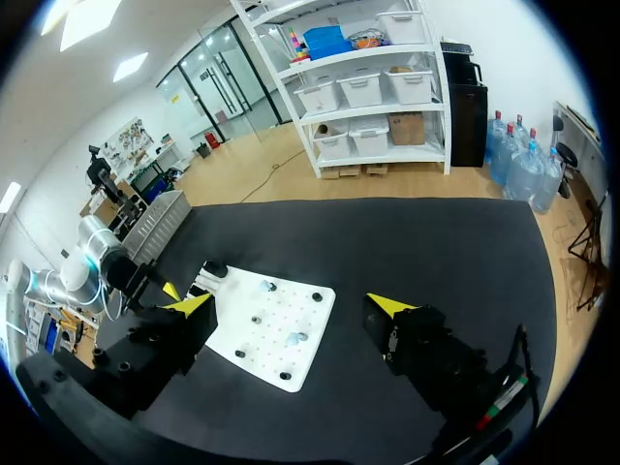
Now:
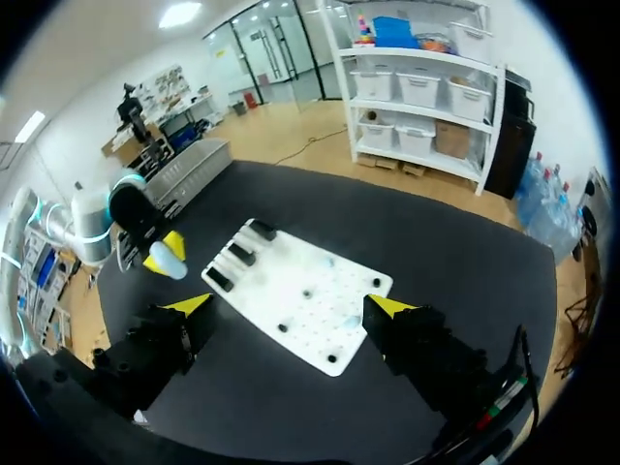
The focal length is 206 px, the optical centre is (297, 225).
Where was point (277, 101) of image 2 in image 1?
[238, 135]
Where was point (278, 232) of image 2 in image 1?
[230, 268]
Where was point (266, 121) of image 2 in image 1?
[231, 158]
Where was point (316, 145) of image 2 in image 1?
[280, 171]
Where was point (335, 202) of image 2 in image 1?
[276, 228]
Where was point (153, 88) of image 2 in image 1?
[118, 145]
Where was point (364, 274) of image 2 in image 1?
[305, 291]
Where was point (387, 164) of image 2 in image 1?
[350, 171]
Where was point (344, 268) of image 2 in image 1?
[286, 289]
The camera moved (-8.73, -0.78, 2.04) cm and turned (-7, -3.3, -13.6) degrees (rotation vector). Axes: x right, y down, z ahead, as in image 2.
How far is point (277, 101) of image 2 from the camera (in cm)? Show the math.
Match in image 1: (238, 135)
Lens distortion: too large to triangulate
Depth by eye ≈ 361.6 cm
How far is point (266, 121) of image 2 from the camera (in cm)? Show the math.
Match in image 1: (231, 158)
Lens distortion: too large to triangulate
Depth by eye ≈ 298.4 cm
